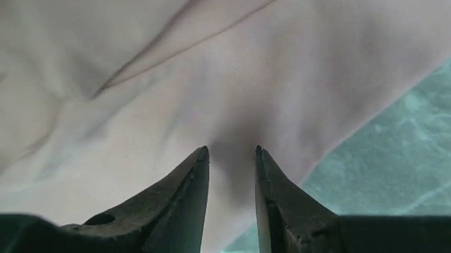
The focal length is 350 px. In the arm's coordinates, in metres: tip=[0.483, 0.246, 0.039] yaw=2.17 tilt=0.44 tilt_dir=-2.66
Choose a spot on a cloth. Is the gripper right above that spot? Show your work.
Cloth: pixel (130, 33)
Going straight down, the gripper lands at: (230, 138)
Offset right in the image ≈ -0.034 m
Offset up in the image ≈ 0.053 m
Image right, in the arm's axes = (cos(yaw), sin(yaw)) = (cos(2.17), sin(2.17)) = (-0.564, 0.826)
Image up, in the arm's axes = (-sin(yaw), cos(yaw)) = (-0.826, -0.564)
Move = offset right × image right + offset up × image up = -0.034 × (-0.564, 0.826) + 0.053 × (-0.826, -0.564) = (-0.025, -0.058) m
Goal = tip + move = (0.483, 0.246) + (-0.025, -0.058) = (0.458, 0.188) m
Length of the move = √((-0.025)² + (-0.058)²) = 0.063 m
Lined up (within 0.02 m)? 0.063 ≥ 0.02, so no
